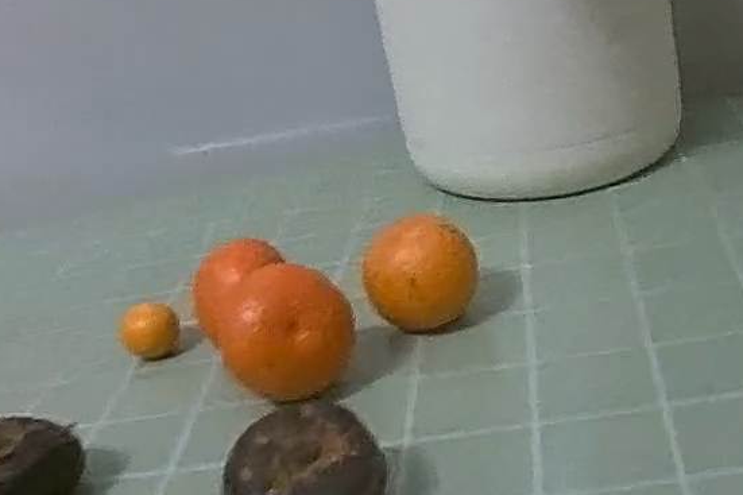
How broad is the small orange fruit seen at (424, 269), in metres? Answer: Somewhere near 0.037 m.
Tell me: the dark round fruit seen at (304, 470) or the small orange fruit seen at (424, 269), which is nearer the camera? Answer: The dark round fruit, I think.
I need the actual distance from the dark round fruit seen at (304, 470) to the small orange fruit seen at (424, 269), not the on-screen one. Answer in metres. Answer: approx 0.101 m
